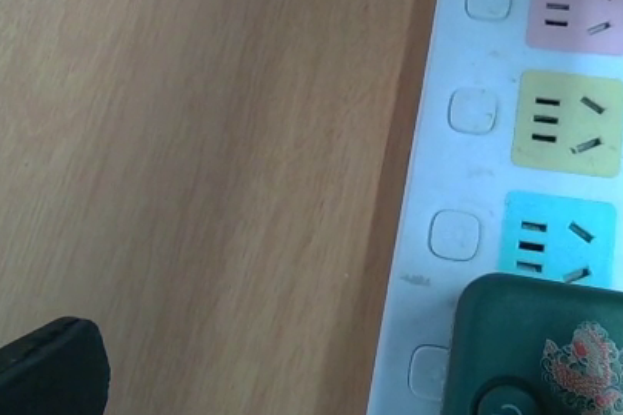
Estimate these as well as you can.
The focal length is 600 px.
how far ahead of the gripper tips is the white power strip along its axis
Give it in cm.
11
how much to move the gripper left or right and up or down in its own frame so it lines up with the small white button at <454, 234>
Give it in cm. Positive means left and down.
[-2, 4]
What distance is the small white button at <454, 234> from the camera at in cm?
19
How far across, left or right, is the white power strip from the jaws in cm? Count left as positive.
-4
